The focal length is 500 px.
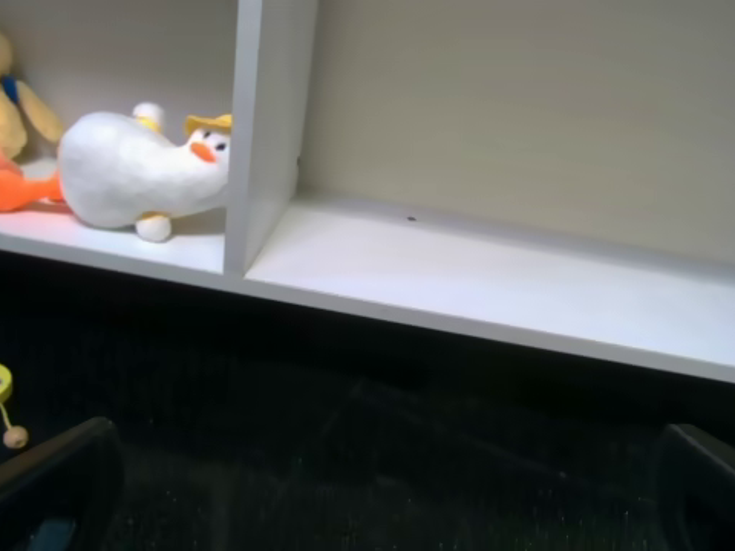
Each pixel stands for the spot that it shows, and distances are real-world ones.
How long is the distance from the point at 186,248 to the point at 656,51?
418mm

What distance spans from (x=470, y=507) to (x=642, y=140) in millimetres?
365

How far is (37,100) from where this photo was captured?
416 mm

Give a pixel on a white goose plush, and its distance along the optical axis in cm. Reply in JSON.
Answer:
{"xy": [135, 170], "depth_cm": 31.1}

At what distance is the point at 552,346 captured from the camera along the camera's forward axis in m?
0.32

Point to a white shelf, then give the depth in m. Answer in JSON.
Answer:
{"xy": [516, 291], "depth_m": 0.365}

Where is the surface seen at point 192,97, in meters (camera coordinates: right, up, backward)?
(-0.151, 0.153, -0.429)

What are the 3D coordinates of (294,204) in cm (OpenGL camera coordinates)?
(-6.4, 6.3, -44.2)

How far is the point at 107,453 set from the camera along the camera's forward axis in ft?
0.28

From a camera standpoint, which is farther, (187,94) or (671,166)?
(671,166)

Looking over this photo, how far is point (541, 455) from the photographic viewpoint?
1.120ft

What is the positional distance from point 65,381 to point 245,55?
0.24m

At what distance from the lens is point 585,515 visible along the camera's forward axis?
304 mm

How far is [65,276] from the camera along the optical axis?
17.33 inches

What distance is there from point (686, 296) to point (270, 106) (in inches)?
14.23

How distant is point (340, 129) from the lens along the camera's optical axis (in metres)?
0.46

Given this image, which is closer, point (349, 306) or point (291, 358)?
point (349, 306)

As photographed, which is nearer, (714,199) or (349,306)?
(349,306)

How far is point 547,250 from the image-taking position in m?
0.46
